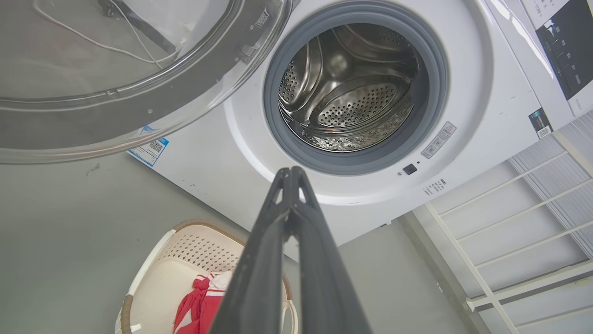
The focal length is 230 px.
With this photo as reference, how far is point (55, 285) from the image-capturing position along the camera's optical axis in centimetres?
36.9

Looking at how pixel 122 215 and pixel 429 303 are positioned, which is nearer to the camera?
pixel 122 215

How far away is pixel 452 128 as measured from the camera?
445 mm

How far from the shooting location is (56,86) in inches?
8.12

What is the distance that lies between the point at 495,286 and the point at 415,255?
0.562 meters

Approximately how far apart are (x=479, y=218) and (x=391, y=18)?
1.754m

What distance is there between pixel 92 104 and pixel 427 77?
1.625 ft

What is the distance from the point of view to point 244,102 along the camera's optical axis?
0.471 m

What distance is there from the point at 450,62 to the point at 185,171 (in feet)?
1.999

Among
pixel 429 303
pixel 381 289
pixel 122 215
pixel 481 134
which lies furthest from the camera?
pixel 429 303

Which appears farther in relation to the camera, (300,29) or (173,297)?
(173,297)

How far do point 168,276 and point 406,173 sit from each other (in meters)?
0.574

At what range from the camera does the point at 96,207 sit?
0.481 m

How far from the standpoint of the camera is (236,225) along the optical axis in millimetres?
687

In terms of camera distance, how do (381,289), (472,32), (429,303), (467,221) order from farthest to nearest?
1. (467,221)
2. (429,303)
3. (381,289)
4. (472,32)

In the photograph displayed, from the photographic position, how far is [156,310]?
0.442m

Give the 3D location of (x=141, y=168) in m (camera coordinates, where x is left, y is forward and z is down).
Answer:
(0.405, 0.604, 0.020)

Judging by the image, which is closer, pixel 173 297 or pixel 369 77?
pixel 173 297

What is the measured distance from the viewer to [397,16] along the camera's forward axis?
36.1cm

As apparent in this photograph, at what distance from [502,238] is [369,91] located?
1.485 meters

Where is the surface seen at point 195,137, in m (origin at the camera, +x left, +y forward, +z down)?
(0.220, 0.511, -0.053)

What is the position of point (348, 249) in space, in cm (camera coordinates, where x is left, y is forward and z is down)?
(-24.6, 104.1, 40.5)

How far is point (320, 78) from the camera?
0.794 metres
